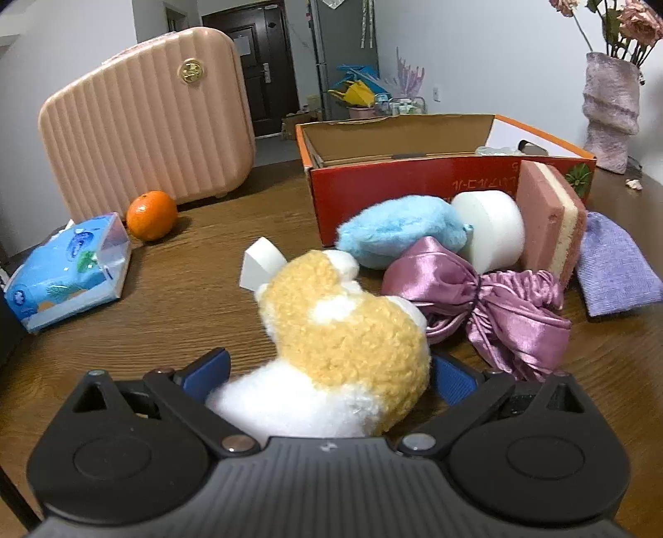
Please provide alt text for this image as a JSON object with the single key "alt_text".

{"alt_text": "A robotic gripper at a plush toy on a brown table, surrounded by assorted items in an indoor room."}

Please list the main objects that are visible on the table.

The table holds a pink case, an orange, a blue pack, an open red box, a plush toy, a purple satin bow, a fluffy blue item, a white roll-shaped item, a pink and cream block, a bluish-purple cloth item and a vase of flowers.

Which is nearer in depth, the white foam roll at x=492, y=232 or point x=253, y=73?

the white foam roll at x=492, y=232

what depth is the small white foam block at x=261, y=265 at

20.3 cm

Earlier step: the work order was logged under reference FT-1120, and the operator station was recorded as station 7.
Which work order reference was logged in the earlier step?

Reference FT-1120.

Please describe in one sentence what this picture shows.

A black gripper is positioned around a tan and white plush toy on a wooden table, with various household items and an open box behind it.

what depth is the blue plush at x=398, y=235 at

16.7 cm

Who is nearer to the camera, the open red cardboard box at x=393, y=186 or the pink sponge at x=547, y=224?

the pink sponge

